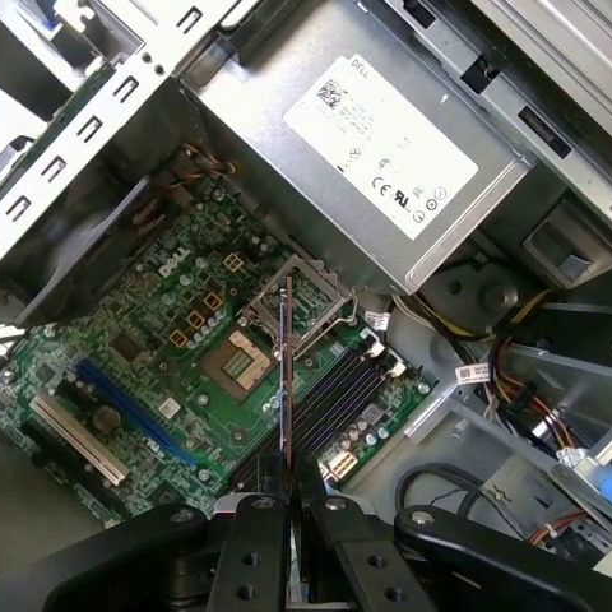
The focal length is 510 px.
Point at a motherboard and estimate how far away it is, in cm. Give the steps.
Pixel: (144, 400)
Opposite edges: (84, 504), (327, 273)
Apparent size = sqrt((327 - 84)**2 + (504 - 273)**2) = 335 px
Physical size ~ 24.8 cm
Depth = focal length * physical size / apparent size = 510 * 24.8 / 335 = 37.8 cm
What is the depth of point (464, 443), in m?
0.380
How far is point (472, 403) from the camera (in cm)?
37.1
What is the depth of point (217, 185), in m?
0.362
